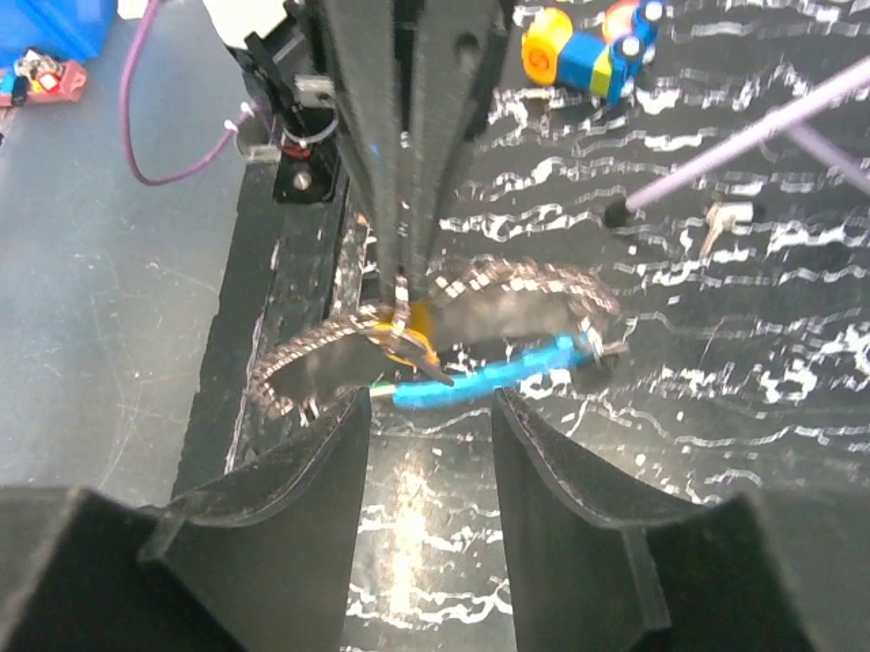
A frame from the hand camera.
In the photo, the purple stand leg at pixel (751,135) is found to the right of the gripper.
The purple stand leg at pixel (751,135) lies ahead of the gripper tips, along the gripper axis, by 266 mm.
